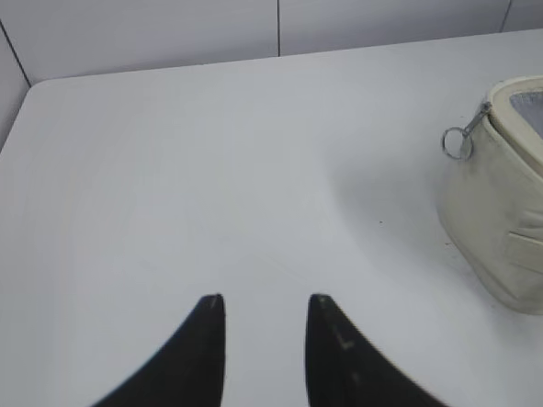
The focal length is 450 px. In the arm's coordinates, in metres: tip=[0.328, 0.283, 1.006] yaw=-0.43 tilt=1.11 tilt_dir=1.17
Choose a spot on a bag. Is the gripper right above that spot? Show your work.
Bag: pixel (502, 211)
Spot straight below the gripper: below the image
Error right in the image ≈ 0.179 m
Error up in the image ≈ 0.181 m
Image right, in the arm's axes = (cos(yaw), sin(yaw)) = (cos(-0.43), sin(-0.43)) = (0.909, -0.417)
Image up, in the arm's axes = (-sin(yaw), cos(yaw)) = (0.417, 0.909)
Move = error right × image right + error up × image up = 0.179 × (0.909, -0.417) + 0.181 × (0.417, 0.909) = (0.238, 0.090) m
Goal = tip + move = (0.328, 0.283) + (0.238, 0.090) = (0.566, 0.373) m
Length of the move = √(0.238² + 0.090²) = 0.254 m
Lined up (within 0.02 m)? 0.254 ≥ 0.02, so no
